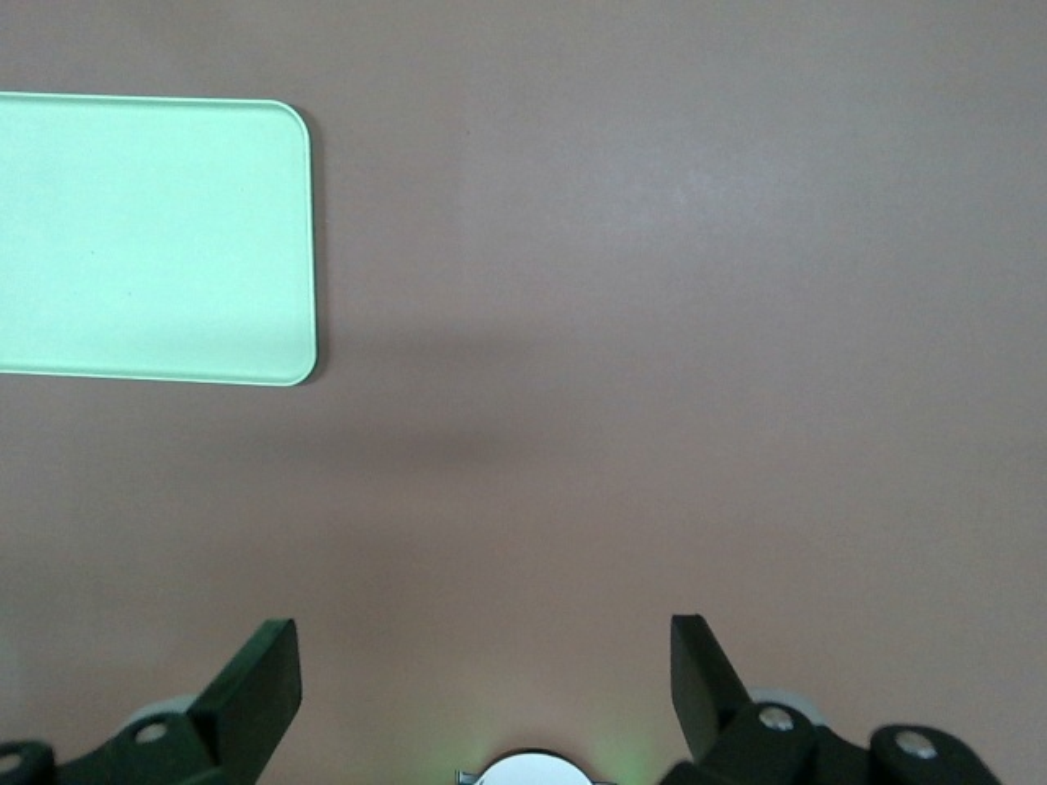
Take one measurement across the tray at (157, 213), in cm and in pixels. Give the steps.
Actual size ≈ 26.7 cm
Edges: (153, 378), (161, 98)
Size in pixels = √((161 − 153)² + (378 − 98)²) = 280 px
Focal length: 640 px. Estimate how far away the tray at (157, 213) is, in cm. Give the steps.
Depth = focal length × actual size / size in pixels = 640 × 26.7 / 280 = 61.0 cm
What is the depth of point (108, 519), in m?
0.681
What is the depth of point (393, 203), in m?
0.593
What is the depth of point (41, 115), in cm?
58.9
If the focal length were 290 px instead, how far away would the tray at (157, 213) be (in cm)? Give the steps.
Depth = focal length × actual size / size in pixels = 290 × 26.7 / 280 = 27.7 cm
